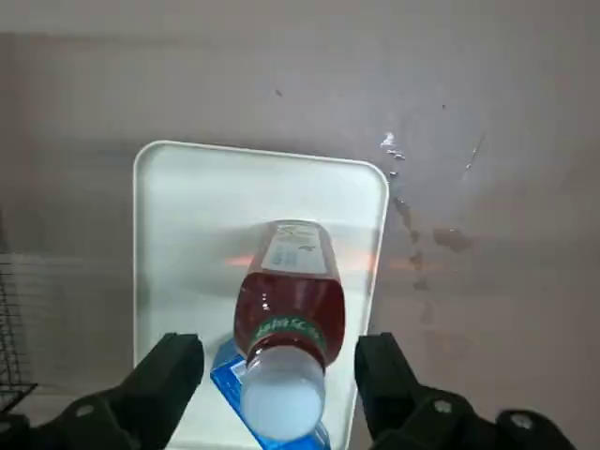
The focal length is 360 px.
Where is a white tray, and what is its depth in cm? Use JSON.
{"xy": [204, 199], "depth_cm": 38.9}
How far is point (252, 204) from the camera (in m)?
0.390
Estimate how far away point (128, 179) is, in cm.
38.5
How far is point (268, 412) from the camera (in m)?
0.162
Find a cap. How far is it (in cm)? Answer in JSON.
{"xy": [284, 379], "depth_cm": 16.2}
